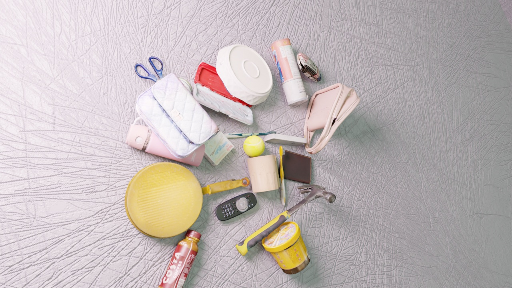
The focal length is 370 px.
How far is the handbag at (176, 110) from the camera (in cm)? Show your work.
Edges: (151, 86), (201, 145)
Actual size across the line of sight ≈ 19.4 cm
Size in pixels = √((201 - 151)² + (145 - 86)²) = 77 px
Distance from the camera = focal length · actual size / size in pixels = 370 · 19.4 / 77 = 93.2 cm
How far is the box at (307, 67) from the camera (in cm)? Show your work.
Edges: (297, 54), (319, 81)
Actual size across the line of sight ≈ 12.0 cm
Size in pixels = √((319 - 297)² + (81 - 54)²) = 35 px
Distance from the camera = focal length · actual size / size in pixels = 370 · 12.0 / 35 = 126.9 cm
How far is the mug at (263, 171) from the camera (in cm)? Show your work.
Edges: (260, 155), (266, 191)
Actual size across the line of sight ≈ 11.0 cm
Size in pixels = √((266 - 260)² + (191 - 155)²) = 36 px
Distance from the camera = focal length · actual size / size in pixels = 370 · 11.0 / 36 = 113.1 cm
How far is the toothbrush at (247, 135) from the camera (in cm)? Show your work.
Edges: (225, 135), (275, 133)
Actual size across the line of sight ≈ 15.7 cm
Size in pixels = √((275 - 225)² + (135 - 133)²) = 50 px
Distance from the camera = focal length · actual size / size in pixels = 370 · 15.7 / 50 = 116.2 cm
